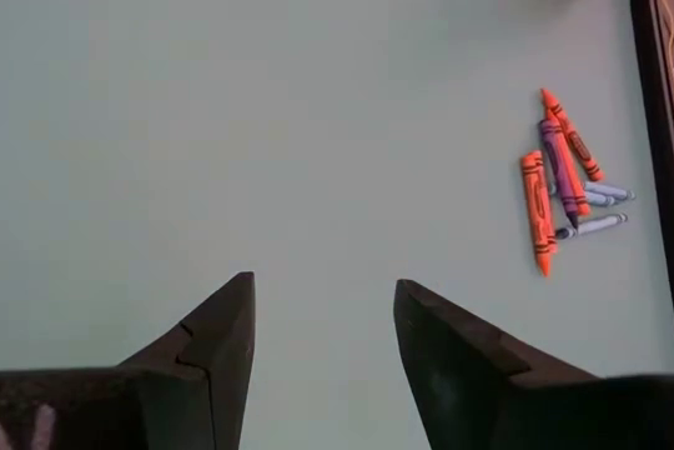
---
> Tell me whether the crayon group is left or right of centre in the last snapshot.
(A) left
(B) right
B
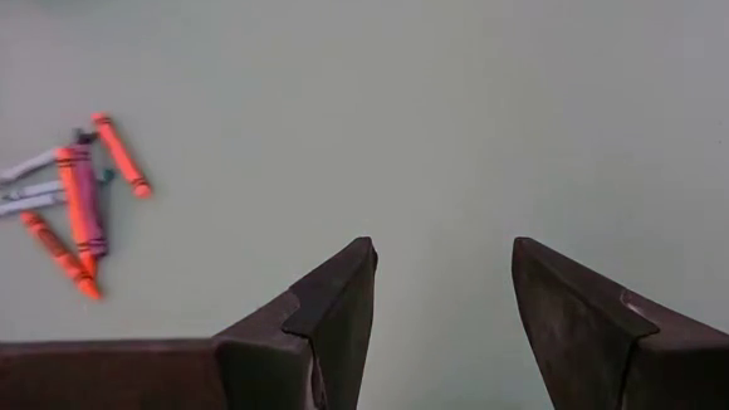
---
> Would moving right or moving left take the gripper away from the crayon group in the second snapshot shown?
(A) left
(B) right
B
